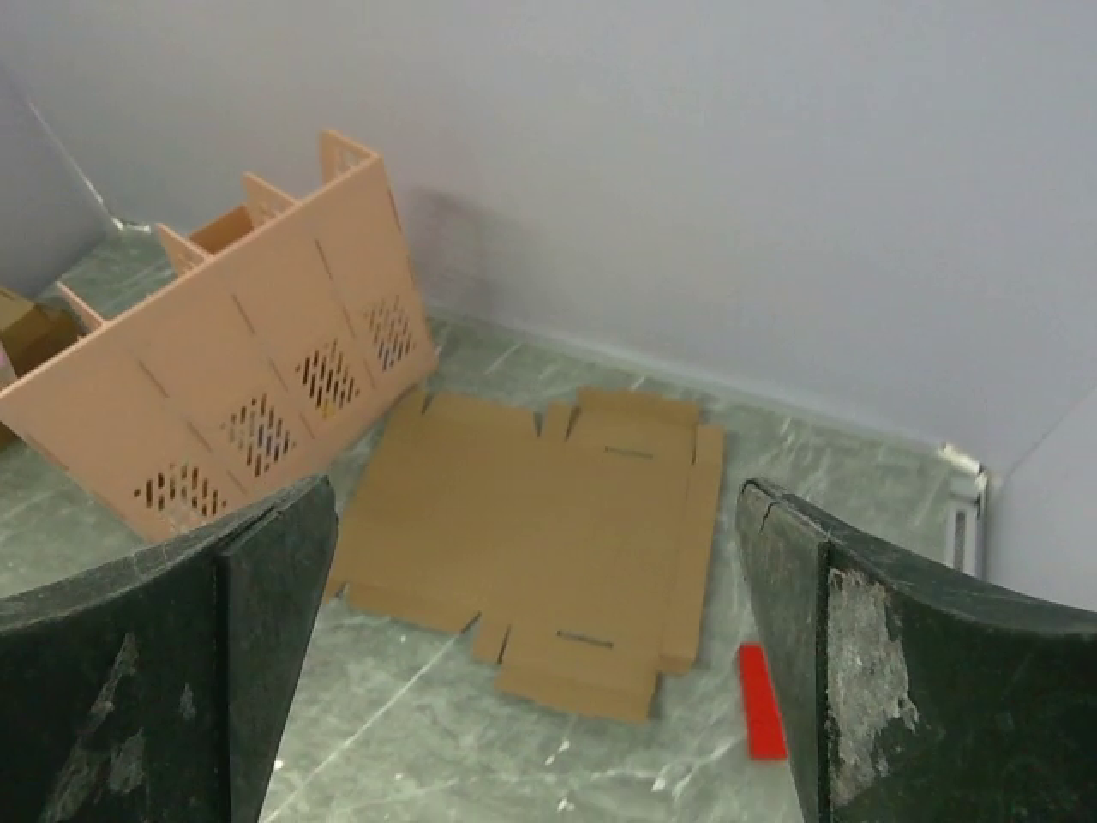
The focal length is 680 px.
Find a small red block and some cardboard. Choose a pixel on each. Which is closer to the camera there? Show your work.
Small red block: pixel (763, 719), depth: about 53.2 cm
Cardboard: pixel (566, 532), depth: about 64.5 cm
Comparison: 53.2 < 64.5
Closer to the camera: small red block
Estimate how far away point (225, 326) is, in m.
0.51
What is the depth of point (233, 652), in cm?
10.2
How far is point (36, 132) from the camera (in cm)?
84.9
